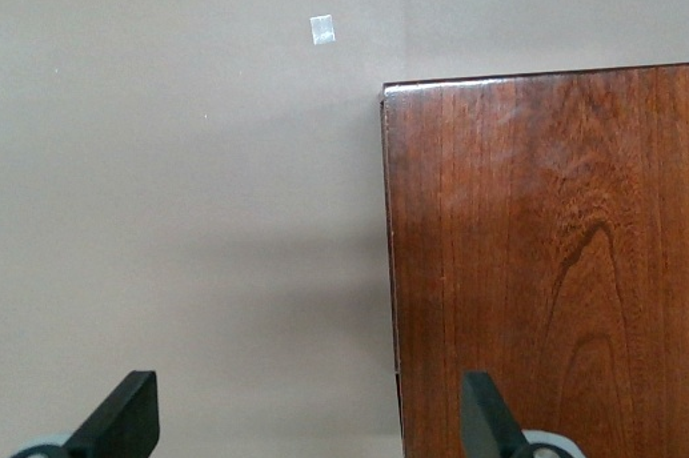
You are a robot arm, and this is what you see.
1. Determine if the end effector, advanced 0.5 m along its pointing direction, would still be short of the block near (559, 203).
Nope.
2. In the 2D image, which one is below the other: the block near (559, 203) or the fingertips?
The fingertips.
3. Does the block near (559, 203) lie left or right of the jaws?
right
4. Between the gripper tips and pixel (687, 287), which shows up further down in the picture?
The gripper tips.
